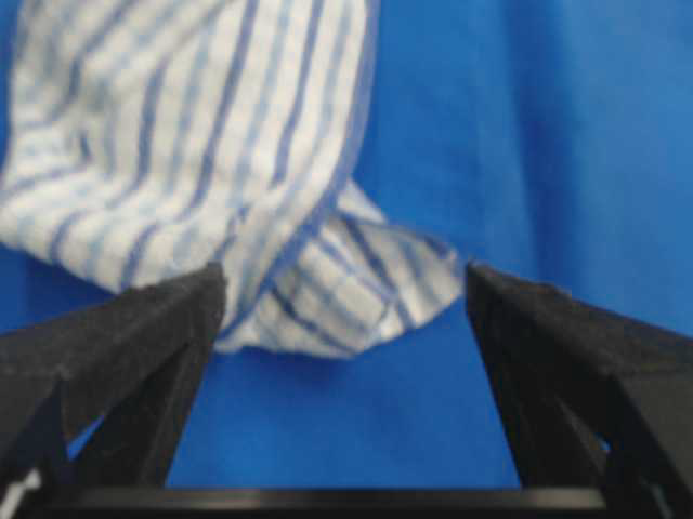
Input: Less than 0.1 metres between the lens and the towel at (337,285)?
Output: no
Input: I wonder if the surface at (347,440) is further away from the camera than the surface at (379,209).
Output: no
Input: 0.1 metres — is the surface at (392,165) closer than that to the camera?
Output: no
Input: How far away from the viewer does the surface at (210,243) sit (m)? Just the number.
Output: 0.236
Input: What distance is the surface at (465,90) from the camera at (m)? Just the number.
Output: 0.289
